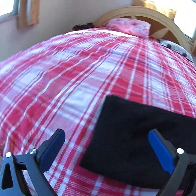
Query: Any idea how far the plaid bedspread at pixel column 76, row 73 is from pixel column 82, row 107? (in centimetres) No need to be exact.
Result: 11
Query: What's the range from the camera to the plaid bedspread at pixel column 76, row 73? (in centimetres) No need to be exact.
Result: 25
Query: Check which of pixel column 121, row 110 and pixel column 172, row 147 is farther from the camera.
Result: pixel column 121, row 110
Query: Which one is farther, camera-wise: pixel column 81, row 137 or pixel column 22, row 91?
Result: pixel column 22, row 91
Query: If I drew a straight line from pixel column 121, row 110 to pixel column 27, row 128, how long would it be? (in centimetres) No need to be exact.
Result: 16
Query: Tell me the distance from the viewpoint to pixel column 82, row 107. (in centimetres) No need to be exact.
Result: 17
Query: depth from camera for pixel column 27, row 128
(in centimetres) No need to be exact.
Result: 13
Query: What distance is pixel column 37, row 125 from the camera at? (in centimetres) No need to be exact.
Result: 14
